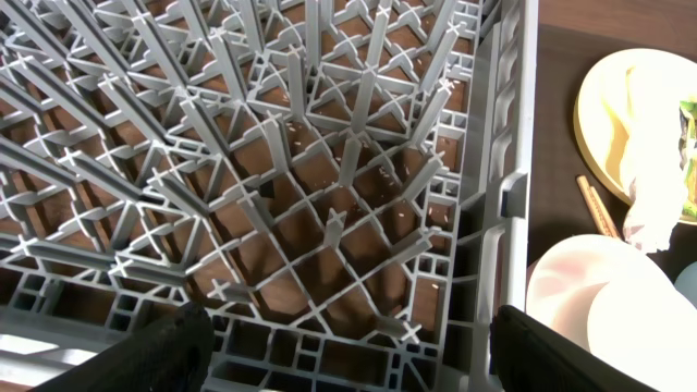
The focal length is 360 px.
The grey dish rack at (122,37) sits 12.9 inches from the camera.
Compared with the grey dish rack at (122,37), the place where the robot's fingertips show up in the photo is lower.
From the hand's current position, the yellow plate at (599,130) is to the right.
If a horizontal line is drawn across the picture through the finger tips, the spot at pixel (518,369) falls below it.
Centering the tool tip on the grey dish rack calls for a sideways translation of 8.4 inches left.
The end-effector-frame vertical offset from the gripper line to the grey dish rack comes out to 2.4 inches up.
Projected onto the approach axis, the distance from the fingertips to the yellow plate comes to 10.2 inches.
